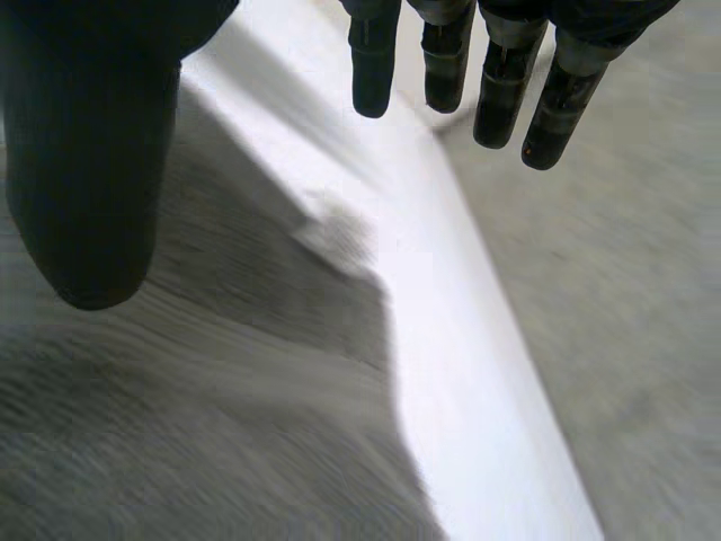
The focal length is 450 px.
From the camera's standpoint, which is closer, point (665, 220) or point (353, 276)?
point (353, 276)

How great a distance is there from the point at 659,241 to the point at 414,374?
478 millimetres

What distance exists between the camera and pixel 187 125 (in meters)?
0.249

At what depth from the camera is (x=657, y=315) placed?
1.901 feet

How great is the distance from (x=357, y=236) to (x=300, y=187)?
6.6cm

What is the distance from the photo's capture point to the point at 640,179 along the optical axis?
64.4cm

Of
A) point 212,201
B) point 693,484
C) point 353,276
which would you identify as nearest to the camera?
point 212,201

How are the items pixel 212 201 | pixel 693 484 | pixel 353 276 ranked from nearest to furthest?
pixel 212 201 → pixel 353 276 → pixel 693 484

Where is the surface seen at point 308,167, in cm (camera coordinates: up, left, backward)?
(7.8, 3.8, -34.9)

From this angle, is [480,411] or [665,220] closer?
[480,411]

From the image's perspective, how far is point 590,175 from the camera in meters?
0.691

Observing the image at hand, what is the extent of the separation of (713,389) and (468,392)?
34.9cm

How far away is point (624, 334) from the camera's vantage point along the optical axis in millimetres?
596

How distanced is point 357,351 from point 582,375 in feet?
1.521

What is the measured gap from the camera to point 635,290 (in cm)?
60.4

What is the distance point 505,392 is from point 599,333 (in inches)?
8.86

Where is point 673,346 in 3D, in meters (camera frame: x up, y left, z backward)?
(-0.101, -0.403, -0.559)

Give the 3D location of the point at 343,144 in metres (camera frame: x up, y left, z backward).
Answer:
(0.119, 0.013, -0.433)

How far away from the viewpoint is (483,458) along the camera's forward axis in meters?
0.360

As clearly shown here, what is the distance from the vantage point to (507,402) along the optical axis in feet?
1.562

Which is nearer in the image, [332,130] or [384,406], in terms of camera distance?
[384,406]

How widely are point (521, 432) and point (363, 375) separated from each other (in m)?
0.275

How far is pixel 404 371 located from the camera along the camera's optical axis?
32.1cm
